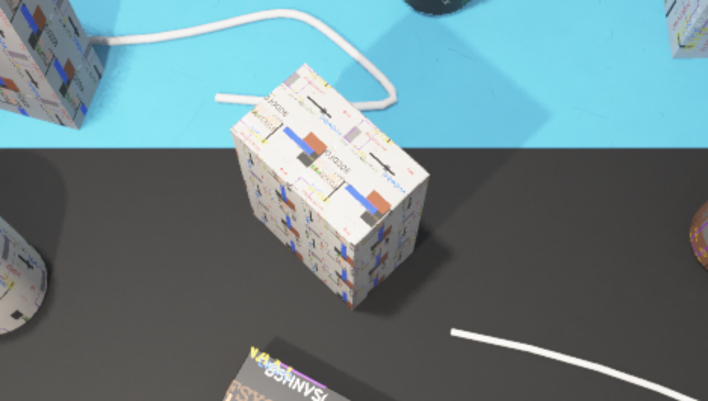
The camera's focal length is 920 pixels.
> Can you tell me whether pixel (418, 144) or the box at (330, 183) is closer to the camera?
A) the box at (330, 183)
B) pixel (418, 144)
A
> Which one is closer up, pixel (359, 254) or pixel (471, 87)?
A) pixel (359, 254)
B) pixel (471, 87)
A
> Could you estimate how much farther pixel (498, 244) is from the camera than pixel (267, 176)?
A) 0.026 m
B) 0.117 m
C) 0.055 m
D) 0.012 m
B
> How far away from the viewer does pixel (391, 194) sit?
A) 0.357 m
B) 0.795 m
C) 0.239 m
D) 0.532 m
D
> How far from the camera would you say pixel (121, 256) is?
A) 5.694 m
B) 1.372 m
C) 0.674 m
D) 2.795 m
C
